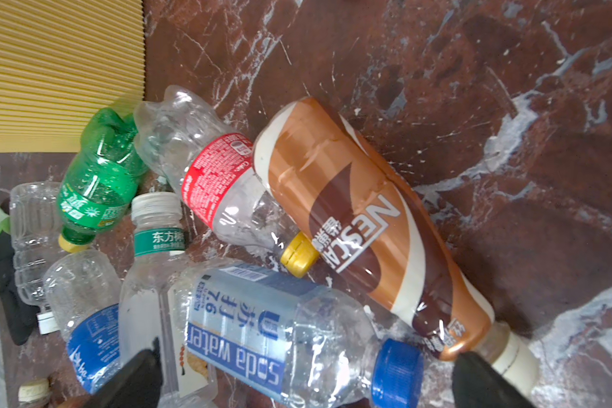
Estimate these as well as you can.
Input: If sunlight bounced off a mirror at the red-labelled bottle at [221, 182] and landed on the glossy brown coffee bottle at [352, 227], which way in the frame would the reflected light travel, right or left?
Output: Right
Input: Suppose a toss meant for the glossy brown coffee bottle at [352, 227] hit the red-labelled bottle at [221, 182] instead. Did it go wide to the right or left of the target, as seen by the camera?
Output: Left
